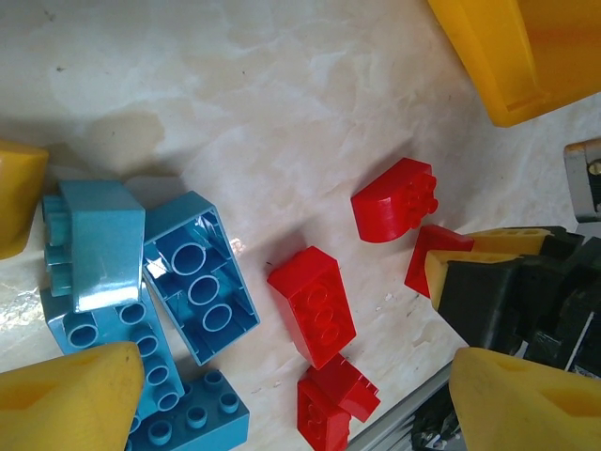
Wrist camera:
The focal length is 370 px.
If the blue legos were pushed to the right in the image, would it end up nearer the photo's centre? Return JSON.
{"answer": "yes"}

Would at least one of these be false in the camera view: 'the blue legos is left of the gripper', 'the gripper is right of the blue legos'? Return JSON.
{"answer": "no"}

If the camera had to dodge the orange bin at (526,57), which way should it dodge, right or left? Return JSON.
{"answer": "left"}

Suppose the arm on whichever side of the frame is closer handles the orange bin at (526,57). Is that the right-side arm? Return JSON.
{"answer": "yes"}

